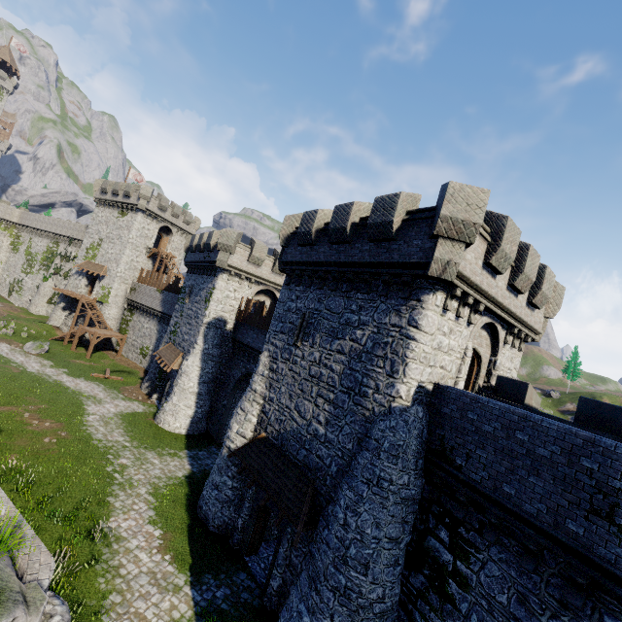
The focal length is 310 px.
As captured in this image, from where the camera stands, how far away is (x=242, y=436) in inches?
654

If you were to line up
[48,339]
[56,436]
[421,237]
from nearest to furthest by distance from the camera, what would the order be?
[421,237]
[56,436]
[48,339]

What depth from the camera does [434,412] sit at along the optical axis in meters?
11.2

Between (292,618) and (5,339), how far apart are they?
42.1m

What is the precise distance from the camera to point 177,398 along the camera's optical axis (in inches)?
1007

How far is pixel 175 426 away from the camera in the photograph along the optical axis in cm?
2514

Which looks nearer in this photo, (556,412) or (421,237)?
(421,237)

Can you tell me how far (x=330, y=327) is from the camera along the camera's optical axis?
14.2 m

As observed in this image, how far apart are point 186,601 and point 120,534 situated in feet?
14.5

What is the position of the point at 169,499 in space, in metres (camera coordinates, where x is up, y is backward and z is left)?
(-10.24, -16.94, 7.70)

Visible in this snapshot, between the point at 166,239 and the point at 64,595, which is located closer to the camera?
the point at 64,595

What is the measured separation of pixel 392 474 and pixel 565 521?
4.36m

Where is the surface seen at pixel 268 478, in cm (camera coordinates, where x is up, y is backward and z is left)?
(-727, -1349, 183)

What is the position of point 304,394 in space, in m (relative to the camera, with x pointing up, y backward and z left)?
(-3.84, -14.37, 0.29)

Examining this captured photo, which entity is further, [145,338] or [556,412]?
[556,412]

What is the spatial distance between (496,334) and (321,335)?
26.7 feet

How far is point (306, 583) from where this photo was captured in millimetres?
10953

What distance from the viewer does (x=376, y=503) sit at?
394 inches

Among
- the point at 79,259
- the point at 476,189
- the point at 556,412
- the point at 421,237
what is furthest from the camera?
the point at 556,412

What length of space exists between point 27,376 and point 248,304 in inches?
807

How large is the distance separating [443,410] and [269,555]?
1146 cm

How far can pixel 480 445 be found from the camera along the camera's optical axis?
9.52 meters

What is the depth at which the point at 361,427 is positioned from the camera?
37.9ft
